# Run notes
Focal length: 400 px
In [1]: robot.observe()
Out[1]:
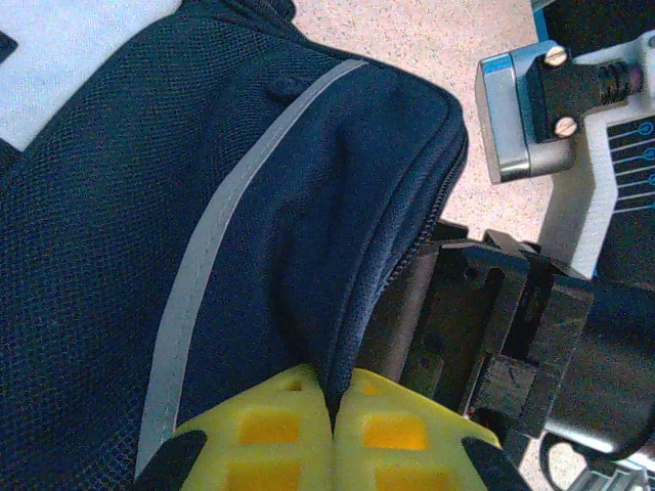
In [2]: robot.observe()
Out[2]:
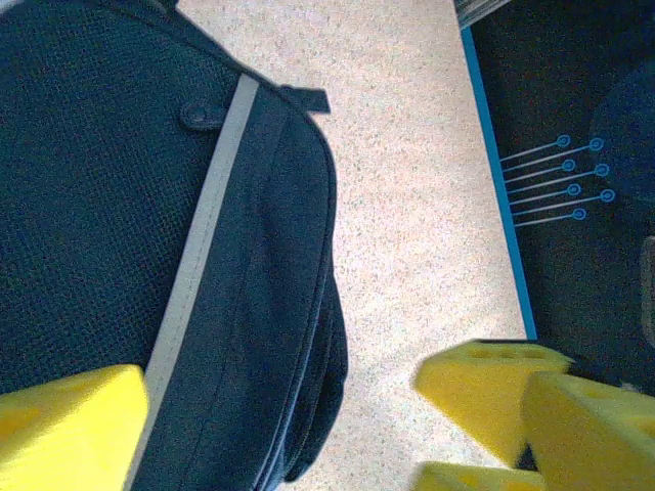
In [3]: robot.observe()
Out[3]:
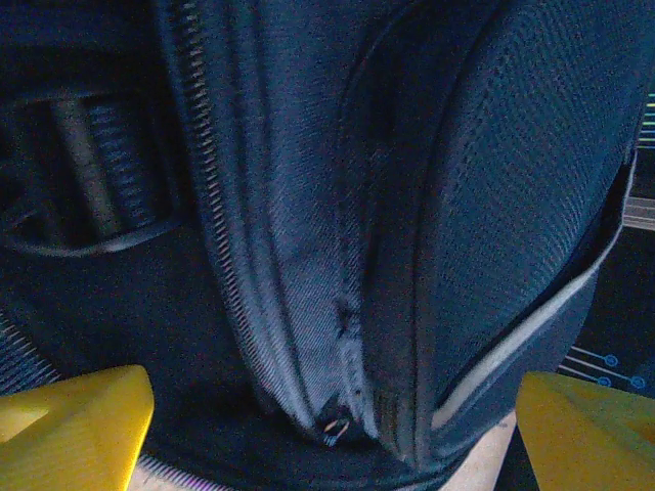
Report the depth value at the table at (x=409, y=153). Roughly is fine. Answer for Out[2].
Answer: 0.48m
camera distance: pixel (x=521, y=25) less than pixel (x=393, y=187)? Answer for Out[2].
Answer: no
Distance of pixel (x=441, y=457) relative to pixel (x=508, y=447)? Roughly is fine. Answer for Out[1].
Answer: 0.06m
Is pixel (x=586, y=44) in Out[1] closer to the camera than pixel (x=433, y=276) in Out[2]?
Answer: no
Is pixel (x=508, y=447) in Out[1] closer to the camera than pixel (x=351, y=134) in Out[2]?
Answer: yes
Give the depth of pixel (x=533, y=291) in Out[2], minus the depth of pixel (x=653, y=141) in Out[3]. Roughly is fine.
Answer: 0.12m
